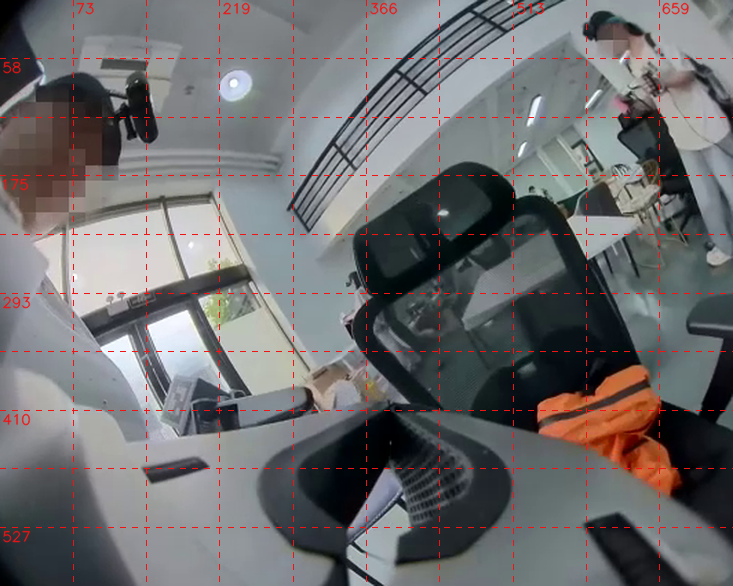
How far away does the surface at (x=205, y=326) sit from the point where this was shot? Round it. About 2.4 metres.
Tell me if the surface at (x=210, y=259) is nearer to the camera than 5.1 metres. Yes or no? Yes.
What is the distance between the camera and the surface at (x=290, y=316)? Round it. The depth is 3.0 metres.
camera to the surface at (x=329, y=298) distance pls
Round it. Maybe 3.6 metres.
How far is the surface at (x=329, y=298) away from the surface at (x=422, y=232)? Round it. roughly 3.3 metres
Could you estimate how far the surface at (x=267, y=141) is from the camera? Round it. About 3.6 metres from the camera.
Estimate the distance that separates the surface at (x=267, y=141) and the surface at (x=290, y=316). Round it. Roughly 3.6 metres in a straight line.
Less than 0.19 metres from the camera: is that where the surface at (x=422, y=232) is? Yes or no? No.
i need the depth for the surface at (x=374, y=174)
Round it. Approximately 2.7 metres.
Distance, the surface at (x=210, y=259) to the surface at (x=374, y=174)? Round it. Best guess: 2.8 metres.
